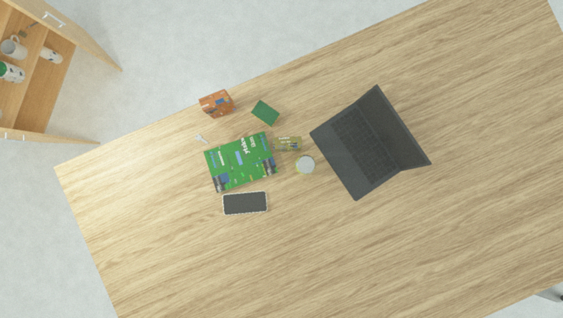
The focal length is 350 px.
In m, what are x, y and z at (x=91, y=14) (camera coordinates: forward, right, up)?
(2.155, -1.162, 0.886)

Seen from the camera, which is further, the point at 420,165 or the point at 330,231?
the point at 330,231

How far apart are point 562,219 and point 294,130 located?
1.017 m

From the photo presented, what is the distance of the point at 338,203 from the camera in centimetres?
127.5

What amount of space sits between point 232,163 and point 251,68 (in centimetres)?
104.7

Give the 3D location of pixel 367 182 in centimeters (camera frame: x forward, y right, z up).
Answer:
(126.5, 30.8, -8.5)

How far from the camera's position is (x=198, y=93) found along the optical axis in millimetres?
2139

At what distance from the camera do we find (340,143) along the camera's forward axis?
1.270 metres

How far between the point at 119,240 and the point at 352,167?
2.884 ft

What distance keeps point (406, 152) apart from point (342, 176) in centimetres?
23.5

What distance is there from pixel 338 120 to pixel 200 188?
1.828 feet

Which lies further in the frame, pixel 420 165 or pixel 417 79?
pixel 417 79

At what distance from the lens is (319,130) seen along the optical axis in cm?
127.1

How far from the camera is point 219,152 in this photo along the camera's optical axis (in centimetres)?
126.4

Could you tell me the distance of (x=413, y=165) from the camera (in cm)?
117.2

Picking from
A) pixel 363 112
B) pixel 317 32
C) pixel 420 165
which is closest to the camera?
pixel 420 165

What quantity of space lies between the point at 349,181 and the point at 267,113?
0.382m

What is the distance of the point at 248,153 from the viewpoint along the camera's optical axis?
1264 mm

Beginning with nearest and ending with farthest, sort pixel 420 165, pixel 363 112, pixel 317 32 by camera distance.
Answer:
pixel 420 165, pixel 363 112, pixel 317 32

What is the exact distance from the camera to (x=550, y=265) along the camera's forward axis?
126.7 cm

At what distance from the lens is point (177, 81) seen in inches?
84.30

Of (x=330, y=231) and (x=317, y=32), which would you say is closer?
(x=330, y=231)

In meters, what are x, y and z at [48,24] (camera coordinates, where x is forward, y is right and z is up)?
(1.459, -0.965, 0.556)
